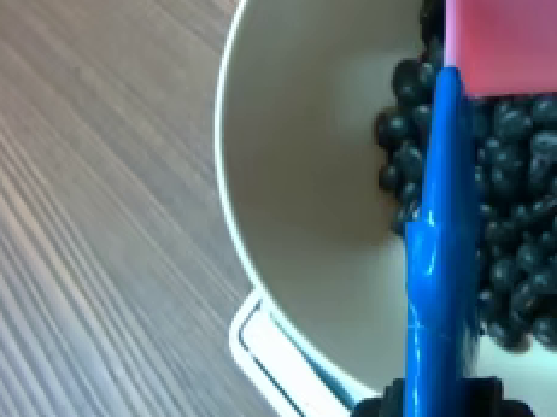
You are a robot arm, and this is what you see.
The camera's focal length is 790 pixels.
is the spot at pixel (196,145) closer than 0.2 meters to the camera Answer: No.
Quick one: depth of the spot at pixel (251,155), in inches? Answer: 8.3 inches.
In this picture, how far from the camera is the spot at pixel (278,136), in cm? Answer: 21.7 centimeters.
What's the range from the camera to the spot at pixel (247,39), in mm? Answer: 213 millimeters.
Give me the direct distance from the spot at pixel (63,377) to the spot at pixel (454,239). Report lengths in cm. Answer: 30.4 centimeters.
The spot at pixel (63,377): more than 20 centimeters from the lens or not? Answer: Yes.
